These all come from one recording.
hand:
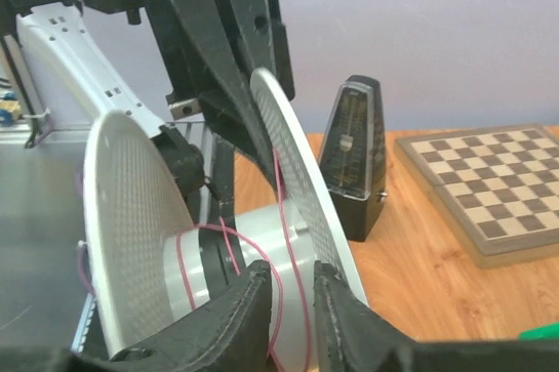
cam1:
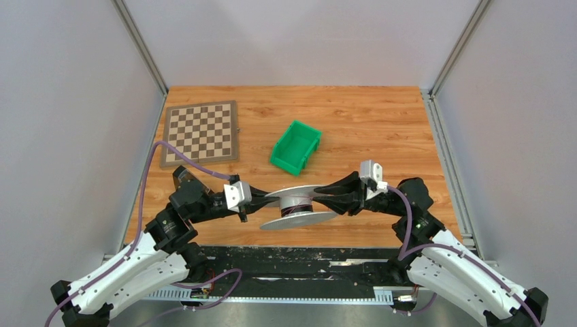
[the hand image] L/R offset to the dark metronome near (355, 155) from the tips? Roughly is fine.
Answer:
Right: 0.06 m
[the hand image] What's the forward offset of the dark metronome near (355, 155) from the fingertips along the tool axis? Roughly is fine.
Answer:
0.32 m
